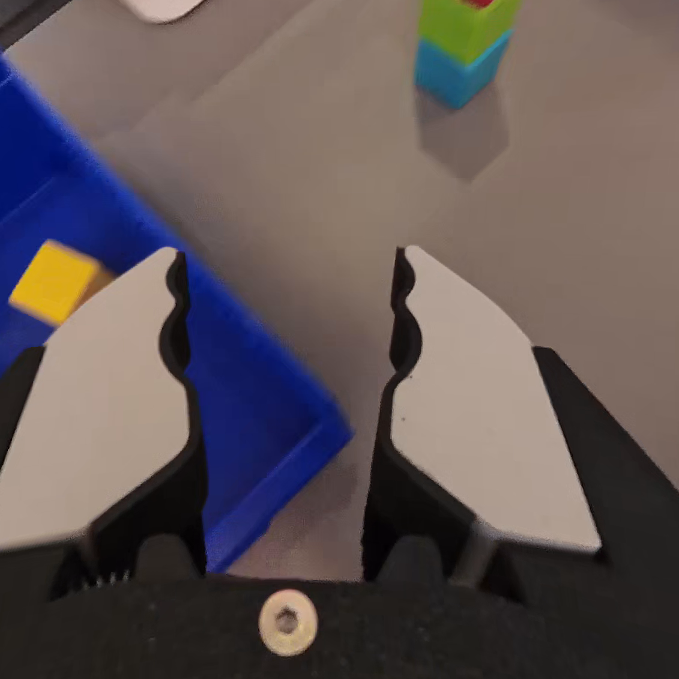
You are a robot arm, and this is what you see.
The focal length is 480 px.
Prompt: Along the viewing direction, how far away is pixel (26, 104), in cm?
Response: 27.1 cm.

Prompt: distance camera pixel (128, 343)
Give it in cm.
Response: 8.8 cm.

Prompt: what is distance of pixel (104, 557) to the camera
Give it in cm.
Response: 6.4 cm.

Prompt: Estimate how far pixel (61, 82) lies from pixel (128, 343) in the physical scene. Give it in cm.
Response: 37.8 cm.

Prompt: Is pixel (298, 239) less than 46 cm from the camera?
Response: Yes.

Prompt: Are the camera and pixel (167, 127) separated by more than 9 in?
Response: Yes.

